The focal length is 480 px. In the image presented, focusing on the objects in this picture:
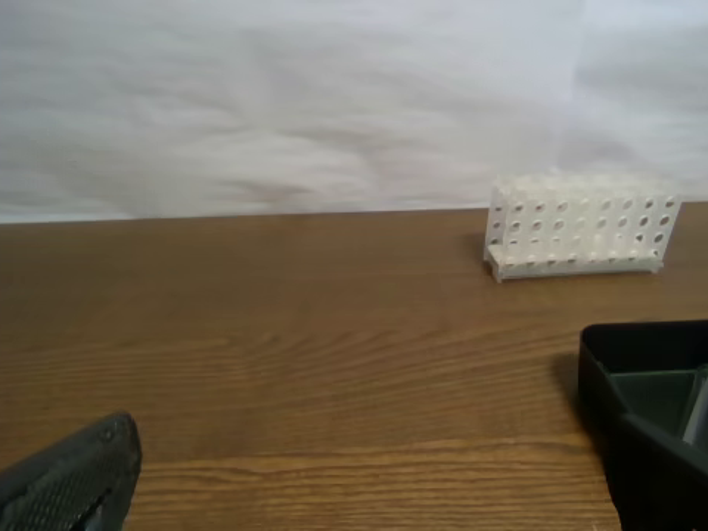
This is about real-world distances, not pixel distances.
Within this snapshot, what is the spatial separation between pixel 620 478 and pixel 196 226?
58.0cm

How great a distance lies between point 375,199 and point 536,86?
241 mm

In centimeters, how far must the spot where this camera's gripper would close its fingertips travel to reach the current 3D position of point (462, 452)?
22.8

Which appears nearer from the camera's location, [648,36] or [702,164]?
[648,36]

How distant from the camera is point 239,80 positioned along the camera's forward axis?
21.90 inches

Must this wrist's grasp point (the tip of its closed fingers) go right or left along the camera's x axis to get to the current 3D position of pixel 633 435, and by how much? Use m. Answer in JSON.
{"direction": "right", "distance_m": 0.049}

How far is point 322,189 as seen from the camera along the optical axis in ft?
2.057

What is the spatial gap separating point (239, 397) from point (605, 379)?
0.812ft

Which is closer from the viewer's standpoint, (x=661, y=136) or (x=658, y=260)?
(x=658, y=260)

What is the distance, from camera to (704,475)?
0.231 ft

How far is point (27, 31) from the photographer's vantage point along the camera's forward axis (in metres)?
0.526

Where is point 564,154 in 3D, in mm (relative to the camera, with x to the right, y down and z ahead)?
(275, -145, 613)

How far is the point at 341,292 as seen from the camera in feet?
1.532

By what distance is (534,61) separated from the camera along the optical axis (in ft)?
1.818

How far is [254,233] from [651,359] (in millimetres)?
432

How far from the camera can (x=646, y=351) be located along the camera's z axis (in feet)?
1.137

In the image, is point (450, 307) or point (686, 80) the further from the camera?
point (686, 80)

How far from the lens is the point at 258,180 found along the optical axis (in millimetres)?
618

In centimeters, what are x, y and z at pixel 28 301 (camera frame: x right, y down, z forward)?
(-31.1, 3.5, 46.4)

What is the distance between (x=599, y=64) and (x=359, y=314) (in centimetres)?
42.5

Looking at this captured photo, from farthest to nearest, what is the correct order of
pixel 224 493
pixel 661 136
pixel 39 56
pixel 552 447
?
1. pixel 661 136
2. pixel 39 56
3. pixel 552 447
4. pixel 224 493

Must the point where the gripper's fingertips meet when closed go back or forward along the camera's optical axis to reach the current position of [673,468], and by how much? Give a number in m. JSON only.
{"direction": "back", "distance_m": 0.022}

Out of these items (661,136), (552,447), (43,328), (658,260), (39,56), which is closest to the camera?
(552,447)

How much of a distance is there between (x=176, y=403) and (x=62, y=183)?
414mm

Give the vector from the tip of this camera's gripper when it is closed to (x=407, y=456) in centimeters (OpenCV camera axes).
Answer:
(3.1, 8.4, 20.1)

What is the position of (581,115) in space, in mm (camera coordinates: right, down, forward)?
(287, -188, 588)

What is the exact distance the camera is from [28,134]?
0.581 metres
